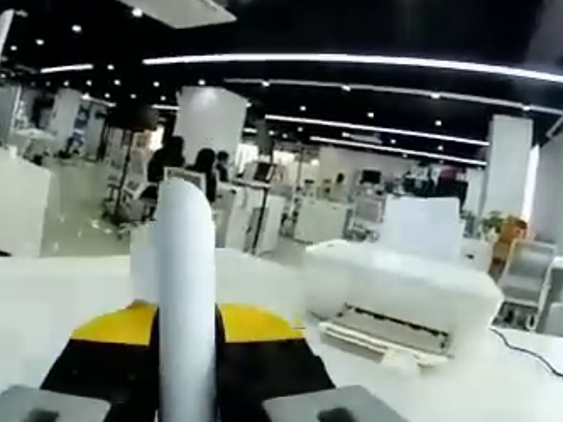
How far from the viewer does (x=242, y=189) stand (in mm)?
3744

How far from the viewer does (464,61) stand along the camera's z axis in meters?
3.450

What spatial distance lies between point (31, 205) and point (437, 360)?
2096mm

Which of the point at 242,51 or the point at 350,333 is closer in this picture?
the point at 350,333

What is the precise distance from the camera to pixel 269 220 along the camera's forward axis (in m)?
4.423

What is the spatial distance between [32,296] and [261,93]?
18.645ft

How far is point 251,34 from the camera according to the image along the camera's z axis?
410.1 cm

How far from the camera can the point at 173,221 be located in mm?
103

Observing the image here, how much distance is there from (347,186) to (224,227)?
2752mm

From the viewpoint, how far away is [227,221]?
12.009 ft

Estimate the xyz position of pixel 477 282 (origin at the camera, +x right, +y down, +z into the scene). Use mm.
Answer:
(408, 160, 644)

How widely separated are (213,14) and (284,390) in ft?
12.209

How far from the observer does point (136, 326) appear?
9.2cm

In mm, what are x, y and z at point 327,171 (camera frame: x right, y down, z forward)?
(752, -622, 5788)

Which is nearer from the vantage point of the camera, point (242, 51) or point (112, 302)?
point (112, 302)

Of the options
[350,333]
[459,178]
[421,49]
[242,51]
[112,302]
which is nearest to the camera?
[112,302]

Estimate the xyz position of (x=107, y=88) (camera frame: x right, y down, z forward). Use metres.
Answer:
(-2.586, -1.825, 4.664)

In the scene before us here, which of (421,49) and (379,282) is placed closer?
(379,282)

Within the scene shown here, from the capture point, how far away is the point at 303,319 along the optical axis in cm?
71.8

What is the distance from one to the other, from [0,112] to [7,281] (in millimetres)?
3577

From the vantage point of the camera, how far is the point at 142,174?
3.670 meters

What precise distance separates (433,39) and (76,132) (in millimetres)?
4985

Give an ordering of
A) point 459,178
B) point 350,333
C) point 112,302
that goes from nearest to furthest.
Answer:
point 112,302 < point 350,333 < point 459,178
